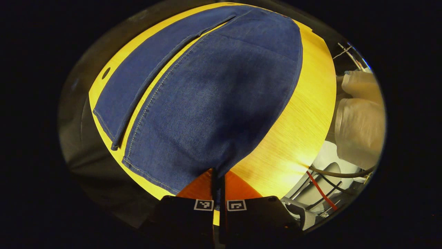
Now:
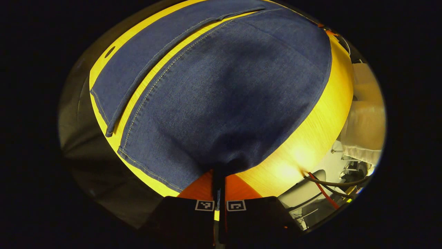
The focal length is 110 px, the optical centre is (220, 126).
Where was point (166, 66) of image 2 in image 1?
[160, 81]
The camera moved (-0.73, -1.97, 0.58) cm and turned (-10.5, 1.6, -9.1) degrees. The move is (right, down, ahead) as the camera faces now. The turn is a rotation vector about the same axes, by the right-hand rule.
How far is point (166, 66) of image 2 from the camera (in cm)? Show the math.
In image 1: (160, 81)
Lens distortion: too large to triangulate
Estimated depth ≈ 11.2 cm
